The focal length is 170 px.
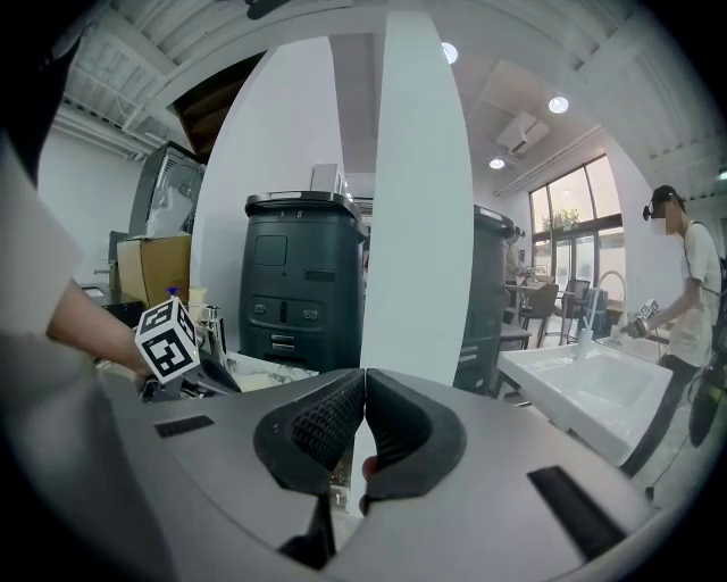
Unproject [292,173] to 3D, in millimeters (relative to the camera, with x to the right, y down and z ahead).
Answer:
(-631, -994, 1278)

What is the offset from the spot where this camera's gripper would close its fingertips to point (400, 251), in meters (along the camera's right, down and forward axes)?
(0.075, -0.120, 0.212)

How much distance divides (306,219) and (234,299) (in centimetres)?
63.3

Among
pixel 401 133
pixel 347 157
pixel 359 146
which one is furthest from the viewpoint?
pixel 347 157

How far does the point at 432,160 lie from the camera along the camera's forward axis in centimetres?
29.8

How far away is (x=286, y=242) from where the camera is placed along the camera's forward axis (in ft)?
2.141

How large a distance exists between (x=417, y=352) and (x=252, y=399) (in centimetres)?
32.9

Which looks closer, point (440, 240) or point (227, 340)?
point (440, 240)

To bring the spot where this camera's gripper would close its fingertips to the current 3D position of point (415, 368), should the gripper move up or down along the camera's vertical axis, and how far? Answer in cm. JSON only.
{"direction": "down", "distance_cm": 12.2}

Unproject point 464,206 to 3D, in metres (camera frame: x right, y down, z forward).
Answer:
(0.203, -0.165, 0.304)

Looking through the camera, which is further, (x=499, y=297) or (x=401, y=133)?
(x=499, y=297)

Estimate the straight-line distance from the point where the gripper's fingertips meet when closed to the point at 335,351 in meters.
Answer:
0.648

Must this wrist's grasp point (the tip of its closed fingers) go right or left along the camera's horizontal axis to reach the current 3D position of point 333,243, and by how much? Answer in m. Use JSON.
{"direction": "left", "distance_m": 0.119}

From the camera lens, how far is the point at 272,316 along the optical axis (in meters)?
0.669

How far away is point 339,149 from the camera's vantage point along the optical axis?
2.632m

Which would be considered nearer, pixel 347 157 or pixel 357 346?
pixel 357 346

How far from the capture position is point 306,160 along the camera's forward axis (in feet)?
4.871

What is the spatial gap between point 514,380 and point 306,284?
2.704 ft

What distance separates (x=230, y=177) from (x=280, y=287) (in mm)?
664

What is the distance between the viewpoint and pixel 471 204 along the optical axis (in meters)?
0.303

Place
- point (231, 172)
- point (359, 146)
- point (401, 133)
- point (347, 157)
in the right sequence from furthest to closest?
1. point (347, 157)
2. point (359, 146)
3. point (231, 172)
4. point (401, 133)

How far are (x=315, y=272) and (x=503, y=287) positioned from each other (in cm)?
88.7

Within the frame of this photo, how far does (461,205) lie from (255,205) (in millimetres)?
755

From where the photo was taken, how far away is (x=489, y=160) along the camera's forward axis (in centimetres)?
381.0

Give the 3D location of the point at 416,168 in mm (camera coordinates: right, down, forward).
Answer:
(105, -241, 302)

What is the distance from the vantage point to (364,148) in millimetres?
4031

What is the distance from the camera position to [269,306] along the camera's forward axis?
2.190ft
